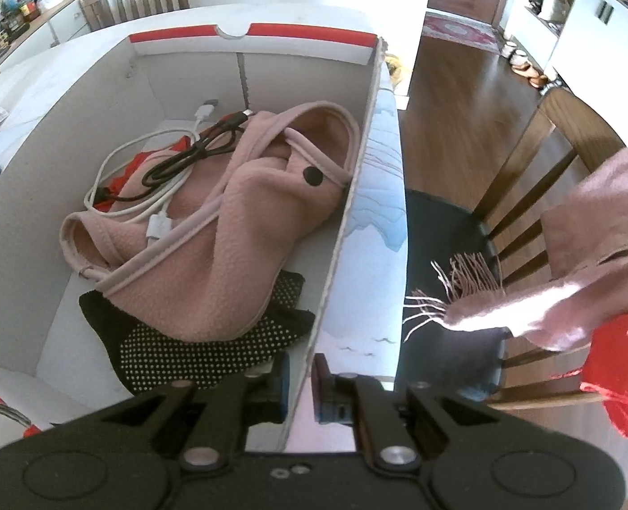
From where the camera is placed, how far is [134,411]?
6.3cm

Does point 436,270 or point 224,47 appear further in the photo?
point 436,270

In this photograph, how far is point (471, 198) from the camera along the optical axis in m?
1.201

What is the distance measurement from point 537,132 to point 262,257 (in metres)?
0.525

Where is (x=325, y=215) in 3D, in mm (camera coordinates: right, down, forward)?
(7, -23, 195)

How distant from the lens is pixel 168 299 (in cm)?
15.9

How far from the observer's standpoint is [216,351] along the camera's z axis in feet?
0.597

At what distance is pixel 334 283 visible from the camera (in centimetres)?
22.2

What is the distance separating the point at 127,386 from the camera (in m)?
0.163

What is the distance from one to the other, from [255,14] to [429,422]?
1.918 ft

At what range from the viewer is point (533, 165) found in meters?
1.341

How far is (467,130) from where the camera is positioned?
4.634 ft

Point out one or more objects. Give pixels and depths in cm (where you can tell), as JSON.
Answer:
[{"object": "wooden chair", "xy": [545, 165]}, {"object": "red cloth", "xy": [134, 165]}, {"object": "pink fleece garment", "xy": [237, 228], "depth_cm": 16.8}, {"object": "white cable", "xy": [158, 227]}, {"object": "pink scarf", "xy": [599, 246]}, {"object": "black dotted sock", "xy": [201, 349]}]

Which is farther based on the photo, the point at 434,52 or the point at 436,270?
the point at 434,52

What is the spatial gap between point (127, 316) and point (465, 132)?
1609 mm

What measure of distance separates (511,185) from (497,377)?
0.361m

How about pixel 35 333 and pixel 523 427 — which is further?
pixel 35 333

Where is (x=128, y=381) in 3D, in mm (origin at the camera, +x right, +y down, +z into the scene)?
(-109, 72, 164)
